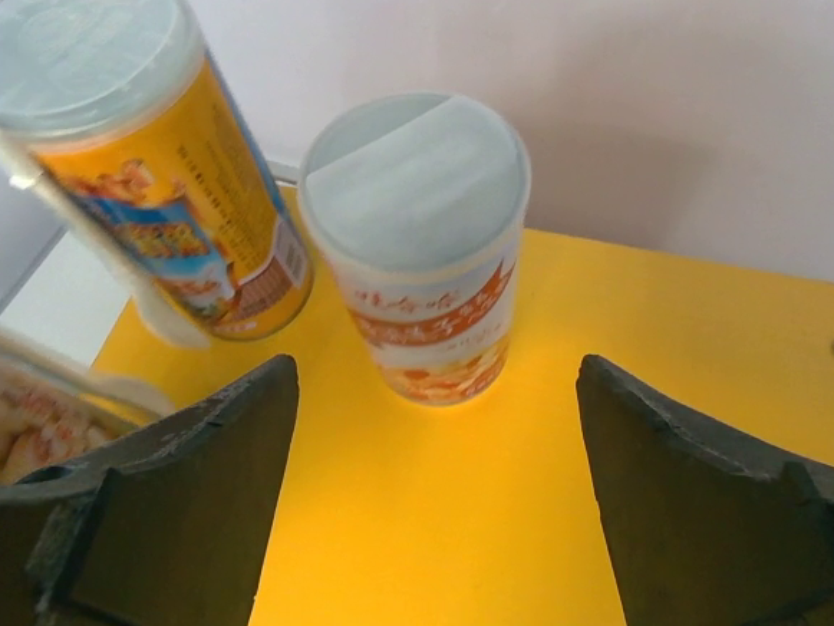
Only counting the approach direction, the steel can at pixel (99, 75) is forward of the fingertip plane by 6 centimeters.
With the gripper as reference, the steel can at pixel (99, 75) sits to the left.
